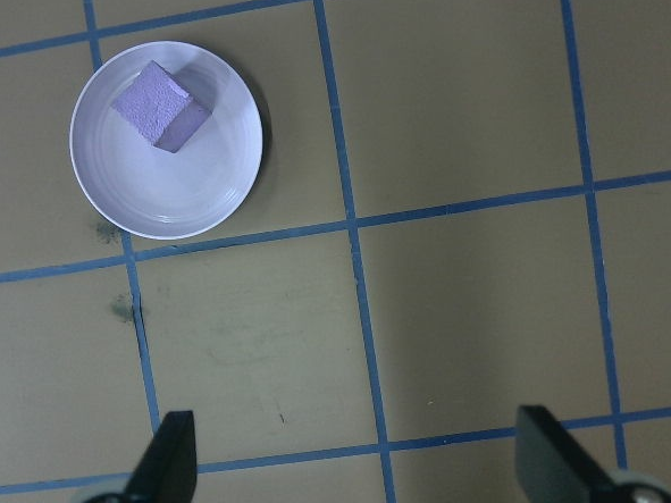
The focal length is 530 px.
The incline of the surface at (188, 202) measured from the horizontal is 6°.
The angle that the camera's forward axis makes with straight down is 5°.
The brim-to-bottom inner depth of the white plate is 0.022 m.
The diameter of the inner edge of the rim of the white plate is 0.188 m.
